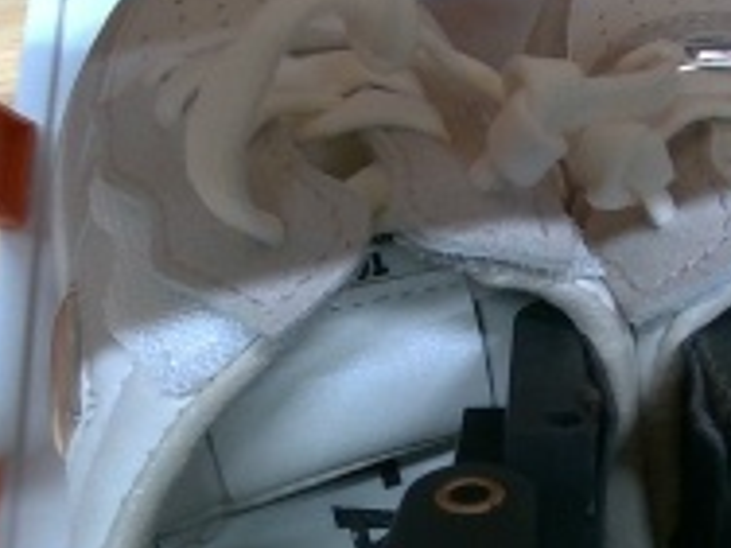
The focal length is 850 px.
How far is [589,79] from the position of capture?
0.343 feet

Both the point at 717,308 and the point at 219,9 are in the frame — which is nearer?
the point at 717,308

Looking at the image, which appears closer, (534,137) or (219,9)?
(534,137)

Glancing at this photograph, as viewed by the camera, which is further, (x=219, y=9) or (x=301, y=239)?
(x=219, y=9)

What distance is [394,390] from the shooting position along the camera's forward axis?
9.6 cm

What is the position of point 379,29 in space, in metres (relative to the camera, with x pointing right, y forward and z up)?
(0.002, 0.114, 0.032)

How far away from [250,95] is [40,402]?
122 millimetres

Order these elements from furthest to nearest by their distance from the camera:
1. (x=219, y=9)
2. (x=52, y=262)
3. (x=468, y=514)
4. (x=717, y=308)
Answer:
1. (x=52, y=262)
2. (x=219, y=9)
3. (x=717, y=308)
4. (x=468, y=514)

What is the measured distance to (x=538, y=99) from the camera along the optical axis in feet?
0.335

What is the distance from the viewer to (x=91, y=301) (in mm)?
101

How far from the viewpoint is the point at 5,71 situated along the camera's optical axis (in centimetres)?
29.9

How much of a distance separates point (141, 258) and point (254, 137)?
0.068 feet

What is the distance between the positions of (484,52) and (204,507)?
19.8 cm

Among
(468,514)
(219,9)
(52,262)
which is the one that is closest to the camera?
(468,514)

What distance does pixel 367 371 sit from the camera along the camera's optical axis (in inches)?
3.78

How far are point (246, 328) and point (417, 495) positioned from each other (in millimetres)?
27

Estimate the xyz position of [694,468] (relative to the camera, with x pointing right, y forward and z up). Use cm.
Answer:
(3.2, 7.8, -1.9)

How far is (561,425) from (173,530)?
0.045 meters

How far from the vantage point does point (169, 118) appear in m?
0.111

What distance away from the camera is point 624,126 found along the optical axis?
0.099 meters

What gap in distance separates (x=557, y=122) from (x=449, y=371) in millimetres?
33

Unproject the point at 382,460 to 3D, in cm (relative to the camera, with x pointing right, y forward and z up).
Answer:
(0.2, 9.7, -2.1)

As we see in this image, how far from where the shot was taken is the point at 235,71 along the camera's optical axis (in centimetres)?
10.9
